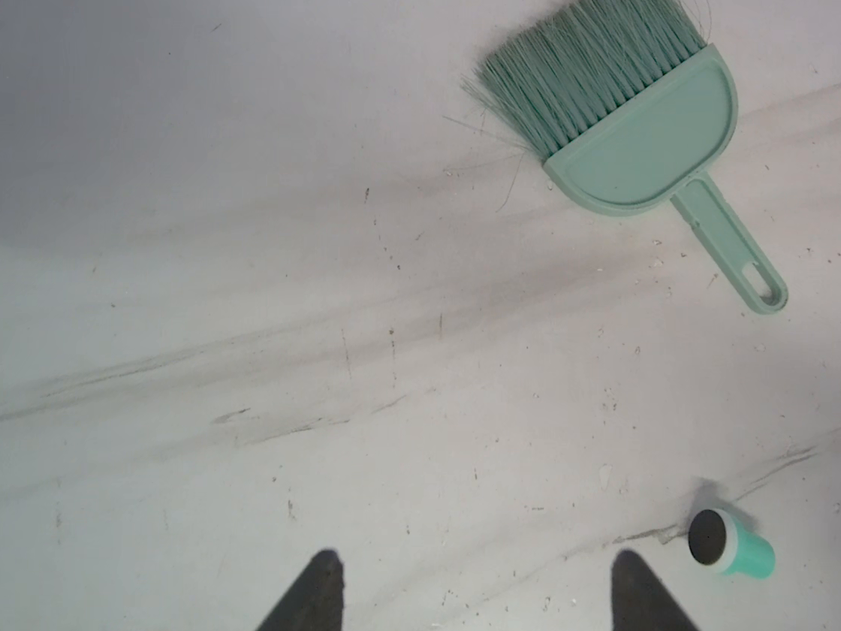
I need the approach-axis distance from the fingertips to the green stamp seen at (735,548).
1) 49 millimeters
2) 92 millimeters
2) 92 millimeters
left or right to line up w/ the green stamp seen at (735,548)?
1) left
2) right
2) right
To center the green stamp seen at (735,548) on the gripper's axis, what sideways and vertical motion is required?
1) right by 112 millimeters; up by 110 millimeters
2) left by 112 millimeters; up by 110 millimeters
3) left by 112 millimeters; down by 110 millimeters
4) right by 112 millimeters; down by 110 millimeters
4) right by 112 millimeters; down by 110 millimeters
